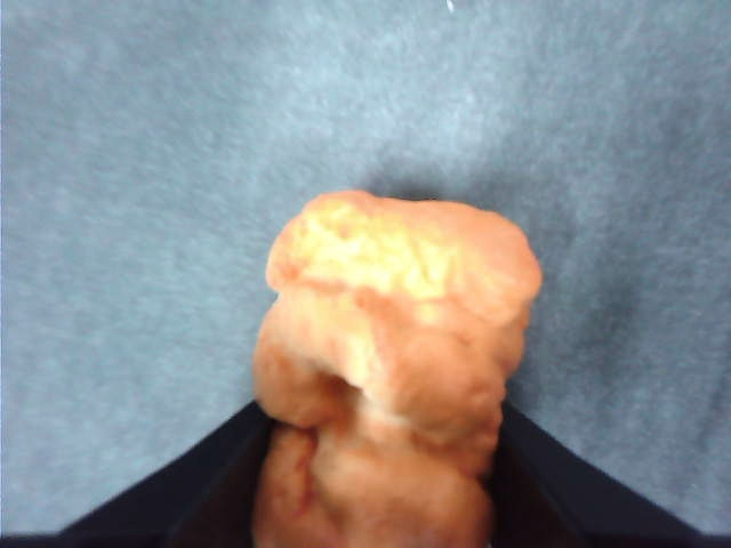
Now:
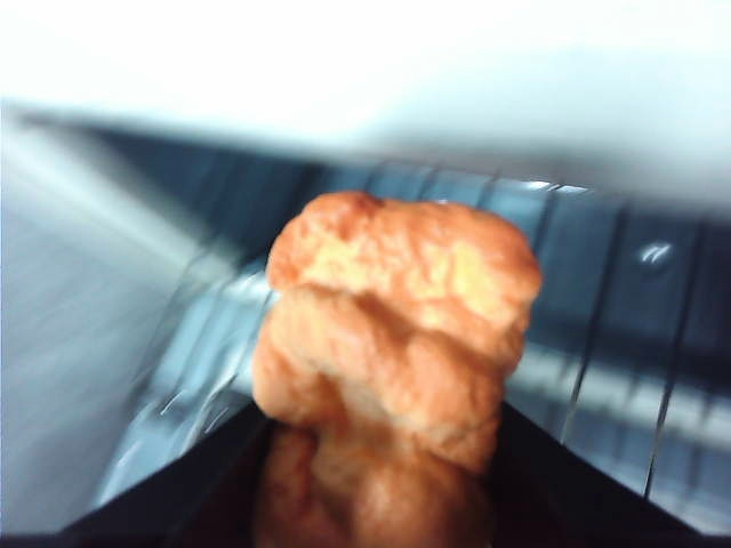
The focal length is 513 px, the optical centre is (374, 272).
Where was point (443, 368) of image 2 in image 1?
moved
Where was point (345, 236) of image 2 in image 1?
moved
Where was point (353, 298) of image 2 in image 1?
moved
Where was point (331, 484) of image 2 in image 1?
moved
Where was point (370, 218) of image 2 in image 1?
moved
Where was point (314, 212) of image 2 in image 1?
moved
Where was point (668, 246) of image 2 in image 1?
out of view
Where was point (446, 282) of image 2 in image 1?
moved
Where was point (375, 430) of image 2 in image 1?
moved
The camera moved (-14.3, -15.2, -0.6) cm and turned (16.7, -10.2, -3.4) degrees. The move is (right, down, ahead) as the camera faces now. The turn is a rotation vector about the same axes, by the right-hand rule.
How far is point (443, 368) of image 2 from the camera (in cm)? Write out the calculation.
Match in image 1: it moved, so can't triangulate
Depth by eye ≈ 8.0 cm
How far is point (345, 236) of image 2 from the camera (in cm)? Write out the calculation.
Match in image 1: it moved, so can't triangulate
Depth by eye ≈ 8.9 cm
